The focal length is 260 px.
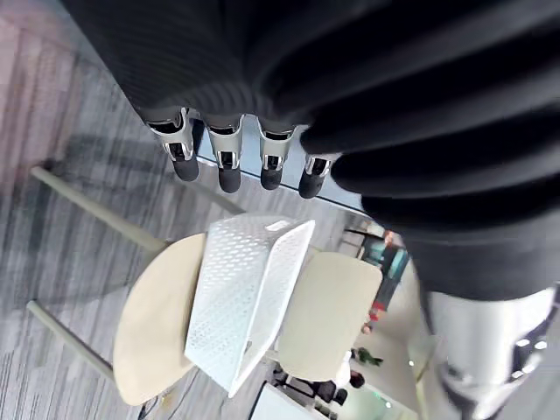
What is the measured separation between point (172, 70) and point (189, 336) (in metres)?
0.556

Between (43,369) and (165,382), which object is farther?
(43,369)

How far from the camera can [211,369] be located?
505 millimetres

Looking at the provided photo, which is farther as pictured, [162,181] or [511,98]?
[162,181]

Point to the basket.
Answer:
(245, 297)

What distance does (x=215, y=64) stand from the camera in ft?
0.221

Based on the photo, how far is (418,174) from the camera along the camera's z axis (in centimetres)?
6.4

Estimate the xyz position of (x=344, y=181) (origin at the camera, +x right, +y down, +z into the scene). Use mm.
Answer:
(18, -12, 83)

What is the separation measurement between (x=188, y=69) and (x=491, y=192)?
8.8 centimetres

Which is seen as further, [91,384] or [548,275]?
[91,384]

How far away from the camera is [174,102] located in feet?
0.272

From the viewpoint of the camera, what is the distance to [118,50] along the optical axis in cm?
6.4

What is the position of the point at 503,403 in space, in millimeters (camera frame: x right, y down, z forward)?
(132, 113, 160)

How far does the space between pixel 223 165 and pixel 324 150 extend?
3.74 inches

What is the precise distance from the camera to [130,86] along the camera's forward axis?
79 millimetres

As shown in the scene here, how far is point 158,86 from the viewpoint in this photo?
75 millimetres

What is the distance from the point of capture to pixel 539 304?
116 mm

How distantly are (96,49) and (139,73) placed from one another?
0.040 ft
